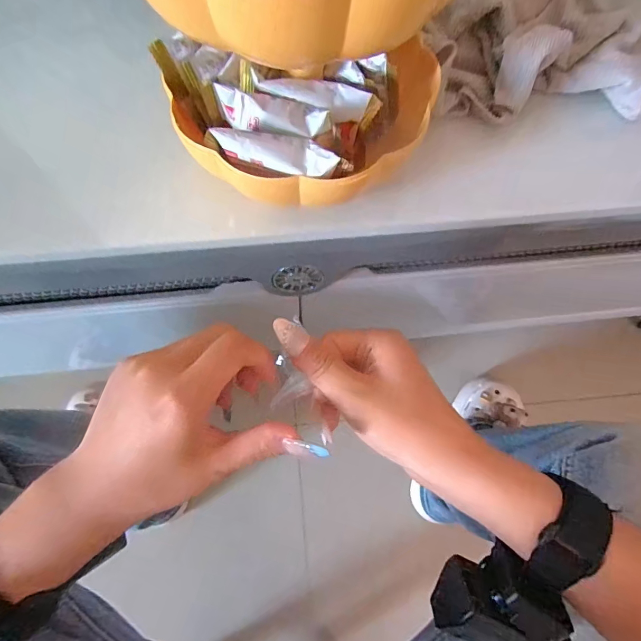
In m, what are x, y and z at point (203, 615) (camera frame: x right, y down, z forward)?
(-0.178, 0.449, 0.631)

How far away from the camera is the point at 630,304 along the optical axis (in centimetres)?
66.4

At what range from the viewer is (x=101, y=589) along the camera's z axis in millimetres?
594

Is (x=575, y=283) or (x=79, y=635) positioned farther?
(x=575, y=283)

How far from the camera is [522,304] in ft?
2.466

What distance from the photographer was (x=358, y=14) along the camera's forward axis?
0.161m

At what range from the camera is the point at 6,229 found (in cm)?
123.1

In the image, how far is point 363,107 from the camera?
0.265 meters

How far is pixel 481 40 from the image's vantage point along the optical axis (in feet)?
1.110

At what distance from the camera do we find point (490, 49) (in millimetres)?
337

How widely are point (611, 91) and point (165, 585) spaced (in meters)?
0.812

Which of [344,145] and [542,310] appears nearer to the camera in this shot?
[344,145]

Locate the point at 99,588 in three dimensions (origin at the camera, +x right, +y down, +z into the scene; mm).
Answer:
(-317, 383, 592)

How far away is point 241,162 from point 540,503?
0.818ft

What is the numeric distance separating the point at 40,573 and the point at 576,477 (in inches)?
13.77

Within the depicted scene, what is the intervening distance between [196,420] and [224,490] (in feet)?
1.811

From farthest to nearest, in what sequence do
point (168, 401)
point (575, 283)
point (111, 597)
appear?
point (575, 283) > point (111, 597) > point (168, 401)

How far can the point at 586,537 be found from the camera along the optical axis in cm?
19.9

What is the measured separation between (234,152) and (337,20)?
4.06 inches

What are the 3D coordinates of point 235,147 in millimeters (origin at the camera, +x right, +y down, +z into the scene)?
(-50, -101, 242)

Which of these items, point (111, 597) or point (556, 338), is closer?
point (111, 597)

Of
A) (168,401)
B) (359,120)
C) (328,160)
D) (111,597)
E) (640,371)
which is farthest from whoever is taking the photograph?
(640,371)

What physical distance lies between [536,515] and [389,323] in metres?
0.587
